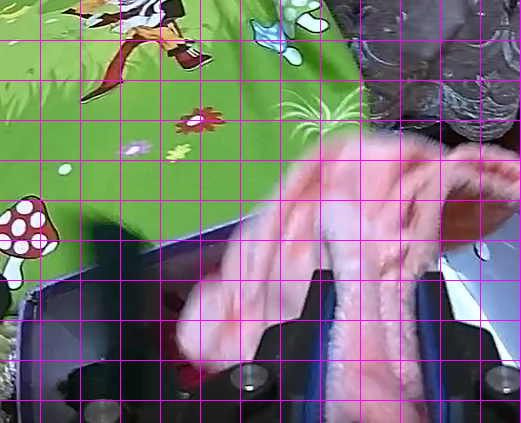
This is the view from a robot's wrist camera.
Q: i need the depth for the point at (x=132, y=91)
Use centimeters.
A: 38.6
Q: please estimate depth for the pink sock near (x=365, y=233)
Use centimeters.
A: 11.7
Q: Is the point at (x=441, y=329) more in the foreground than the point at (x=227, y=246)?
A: Yes
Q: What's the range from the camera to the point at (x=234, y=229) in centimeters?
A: 28.3
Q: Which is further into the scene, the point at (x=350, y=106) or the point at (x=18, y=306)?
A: point at (x=350, y=106)
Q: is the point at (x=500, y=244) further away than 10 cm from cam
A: Yes
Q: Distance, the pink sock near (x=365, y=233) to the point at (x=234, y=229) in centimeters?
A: 17.1
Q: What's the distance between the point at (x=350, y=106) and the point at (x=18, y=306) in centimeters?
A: 26.1
